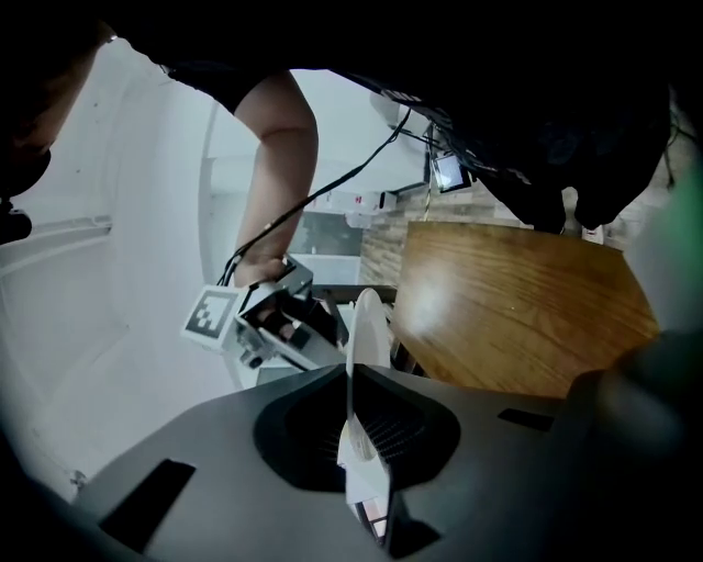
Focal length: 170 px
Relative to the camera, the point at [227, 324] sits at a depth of 0.4ft.
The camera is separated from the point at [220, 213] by 8.5ft.
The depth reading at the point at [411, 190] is 5.5ft.
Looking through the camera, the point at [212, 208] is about 8.3ft away.
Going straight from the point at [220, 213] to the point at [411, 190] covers 11.0ft.
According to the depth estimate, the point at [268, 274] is 0.7ft from the camera.
